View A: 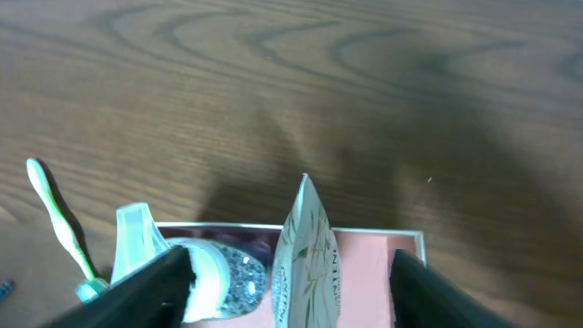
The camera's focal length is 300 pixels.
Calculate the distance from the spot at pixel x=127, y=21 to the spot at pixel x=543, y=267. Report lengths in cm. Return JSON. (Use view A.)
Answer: {"result_cm": 51.2}
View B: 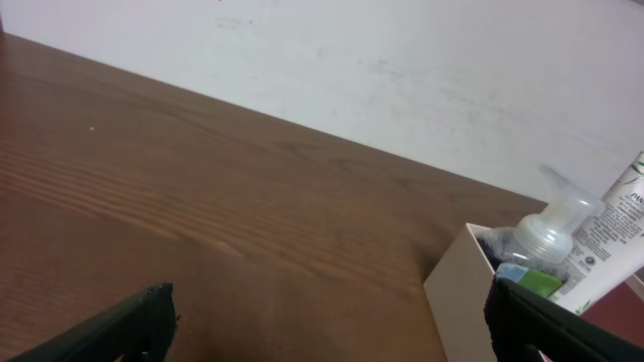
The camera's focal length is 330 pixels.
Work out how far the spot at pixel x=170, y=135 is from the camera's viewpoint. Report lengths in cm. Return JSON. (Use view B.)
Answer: {"result_cm": 45.2}
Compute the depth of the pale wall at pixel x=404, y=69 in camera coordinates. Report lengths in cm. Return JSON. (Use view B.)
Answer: {"result_cm": 55.1}
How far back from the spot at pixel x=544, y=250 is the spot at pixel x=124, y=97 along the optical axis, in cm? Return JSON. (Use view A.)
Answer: {"result_cm": 6.5}
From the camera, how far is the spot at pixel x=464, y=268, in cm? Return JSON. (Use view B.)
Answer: {"result_cm": 29.0}
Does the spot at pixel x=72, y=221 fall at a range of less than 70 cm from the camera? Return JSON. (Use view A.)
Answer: {"result": true}
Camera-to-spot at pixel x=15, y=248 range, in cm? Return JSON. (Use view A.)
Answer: {"result_cm": 29.9}
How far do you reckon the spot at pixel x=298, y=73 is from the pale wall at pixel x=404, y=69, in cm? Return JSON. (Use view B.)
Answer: {"result_cm": 18.1}
